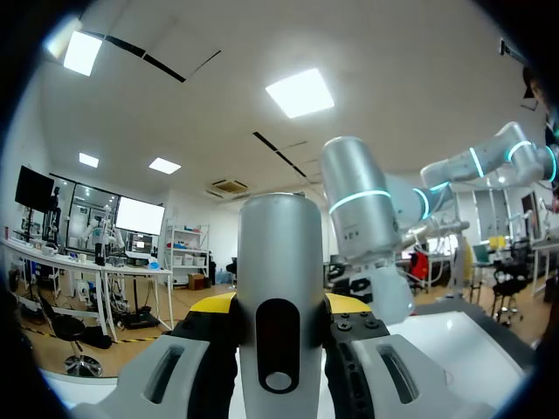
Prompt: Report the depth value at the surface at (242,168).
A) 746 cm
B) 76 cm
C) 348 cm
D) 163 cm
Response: C

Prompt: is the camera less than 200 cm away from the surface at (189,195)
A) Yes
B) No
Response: B

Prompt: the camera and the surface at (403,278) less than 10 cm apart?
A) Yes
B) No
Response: B

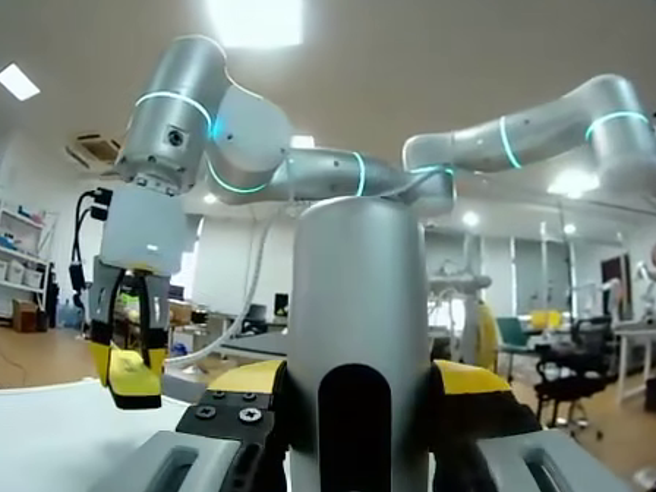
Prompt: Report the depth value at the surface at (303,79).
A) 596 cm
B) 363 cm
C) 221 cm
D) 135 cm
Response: C

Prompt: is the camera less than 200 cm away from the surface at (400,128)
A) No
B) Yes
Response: A

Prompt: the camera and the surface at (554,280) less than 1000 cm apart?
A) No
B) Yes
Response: B

